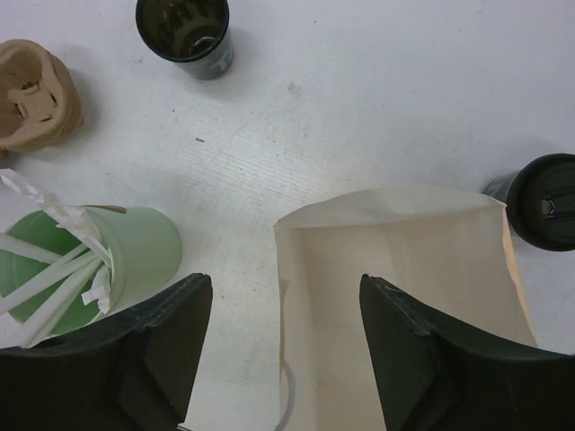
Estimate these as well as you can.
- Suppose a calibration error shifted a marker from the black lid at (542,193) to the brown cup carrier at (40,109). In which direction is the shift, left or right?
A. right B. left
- B
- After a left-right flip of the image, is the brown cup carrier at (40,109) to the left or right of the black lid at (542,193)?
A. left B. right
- B
